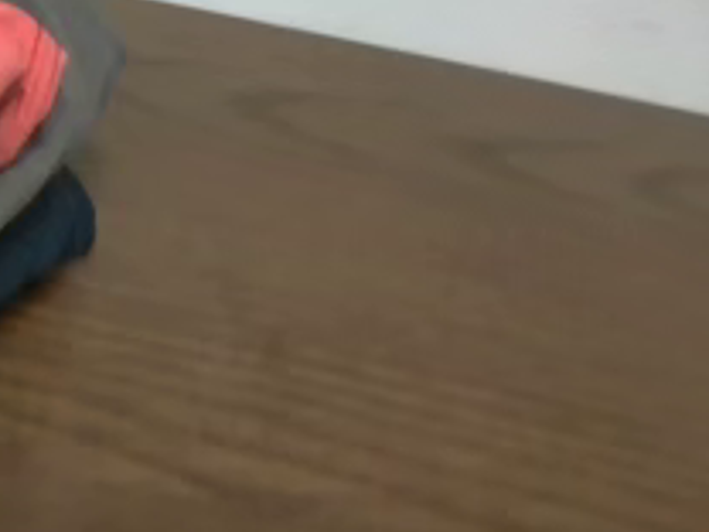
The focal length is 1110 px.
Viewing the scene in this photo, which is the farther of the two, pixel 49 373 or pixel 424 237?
pixel 424 237

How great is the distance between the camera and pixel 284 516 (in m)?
0.33

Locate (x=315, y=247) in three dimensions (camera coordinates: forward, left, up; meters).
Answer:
(0.443, 0.017, 0.008)

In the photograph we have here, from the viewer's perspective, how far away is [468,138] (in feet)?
1.84

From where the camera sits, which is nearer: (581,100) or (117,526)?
(117,526)

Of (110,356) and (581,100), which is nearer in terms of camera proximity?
(110,356)

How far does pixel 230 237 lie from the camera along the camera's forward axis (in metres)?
0.43

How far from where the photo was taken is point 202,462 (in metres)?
0.33

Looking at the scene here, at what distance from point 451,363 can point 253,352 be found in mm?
75

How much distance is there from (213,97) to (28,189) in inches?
9.03

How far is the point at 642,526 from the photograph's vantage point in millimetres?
372

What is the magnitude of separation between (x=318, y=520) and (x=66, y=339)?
100mm

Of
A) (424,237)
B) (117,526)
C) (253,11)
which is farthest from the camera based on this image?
(253,11)

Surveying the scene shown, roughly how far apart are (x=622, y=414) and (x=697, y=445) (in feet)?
0.09

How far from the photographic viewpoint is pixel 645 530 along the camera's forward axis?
14.60 inches

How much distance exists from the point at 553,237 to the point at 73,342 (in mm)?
235

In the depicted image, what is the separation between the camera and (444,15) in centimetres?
60.7

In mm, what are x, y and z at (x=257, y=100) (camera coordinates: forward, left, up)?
(528, 48, 80)

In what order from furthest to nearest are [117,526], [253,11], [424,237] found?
1. [253,11]
2. [424,237]
3. [117,526]

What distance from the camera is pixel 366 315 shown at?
0.42 m

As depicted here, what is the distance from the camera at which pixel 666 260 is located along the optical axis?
1.698ft

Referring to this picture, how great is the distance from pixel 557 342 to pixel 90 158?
19.8cm

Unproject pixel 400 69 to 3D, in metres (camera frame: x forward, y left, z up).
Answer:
(0.603, -0.023, 0.106)
